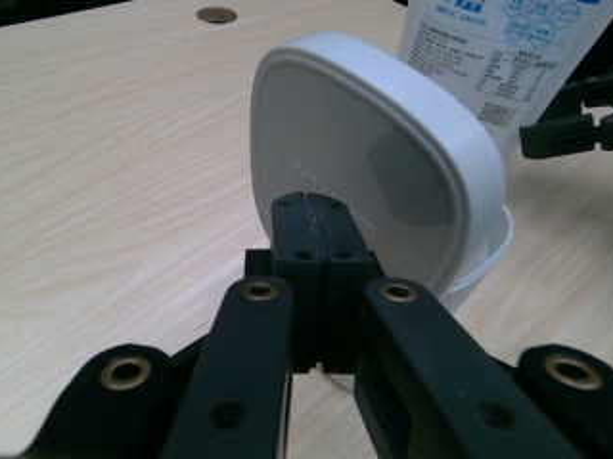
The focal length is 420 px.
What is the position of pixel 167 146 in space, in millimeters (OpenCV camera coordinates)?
(-113, -67, 330)

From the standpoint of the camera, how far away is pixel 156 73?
395 millimetres

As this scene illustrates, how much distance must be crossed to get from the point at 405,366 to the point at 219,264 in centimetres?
21.4

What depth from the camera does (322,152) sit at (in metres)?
0.15

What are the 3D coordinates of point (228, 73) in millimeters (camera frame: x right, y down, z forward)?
(-78, -157, 413)

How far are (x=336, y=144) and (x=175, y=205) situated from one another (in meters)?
0.18

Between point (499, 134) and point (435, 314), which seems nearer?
point (435, 314)

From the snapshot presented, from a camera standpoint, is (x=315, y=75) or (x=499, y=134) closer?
(x=315, y=75)

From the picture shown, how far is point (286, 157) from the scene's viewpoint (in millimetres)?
167

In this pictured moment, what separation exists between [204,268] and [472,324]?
0.17m

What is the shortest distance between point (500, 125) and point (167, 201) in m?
0.23

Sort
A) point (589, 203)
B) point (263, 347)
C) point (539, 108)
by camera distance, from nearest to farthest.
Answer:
point (263, 347)
point (539, 108)
point (589, 203)

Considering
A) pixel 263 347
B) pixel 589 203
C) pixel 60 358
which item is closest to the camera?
pixel 263 347

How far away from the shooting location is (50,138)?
316 millimetres

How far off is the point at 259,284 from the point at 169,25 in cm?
47.8

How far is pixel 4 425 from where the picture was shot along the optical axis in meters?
0.19

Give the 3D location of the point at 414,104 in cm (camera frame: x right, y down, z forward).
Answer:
(3.0, -3.5, 11.7)

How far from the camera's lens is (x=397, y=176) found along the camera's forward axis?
0.423 feet

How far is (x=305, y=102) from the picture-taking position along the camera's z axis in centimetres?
14.2

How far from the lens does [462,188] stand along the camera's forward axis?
115mm

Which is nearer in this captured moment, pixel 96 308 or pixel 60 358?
pixel 60 358

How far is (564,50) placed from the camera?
24.7 centimetres

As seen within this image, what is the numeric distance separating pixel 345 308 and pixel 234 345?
3.2 cm
